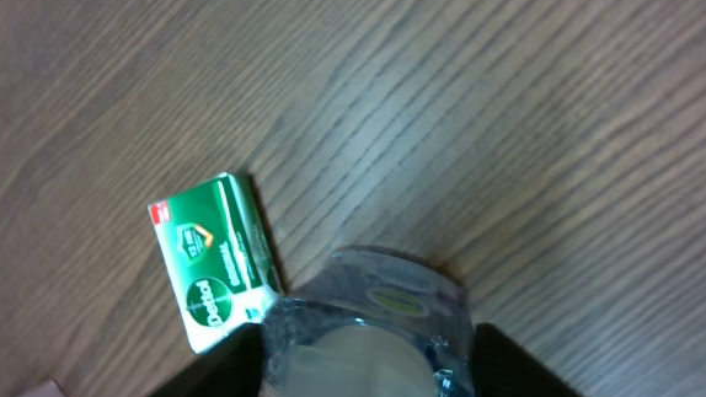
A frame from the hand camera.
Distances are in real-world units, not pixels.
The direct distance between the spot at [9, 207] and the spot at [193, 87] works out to 157 mm.
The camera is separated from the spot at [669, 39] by 190 mm.
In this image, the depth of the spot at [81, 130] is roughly 256 mm.
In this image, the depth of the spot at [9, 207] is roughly 270 mm.
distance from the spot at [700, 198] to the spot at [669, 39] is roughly 79 mm
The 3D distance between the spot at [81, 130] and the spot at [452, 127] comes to 230 mm.
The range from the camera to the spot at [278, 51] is 228 mm.
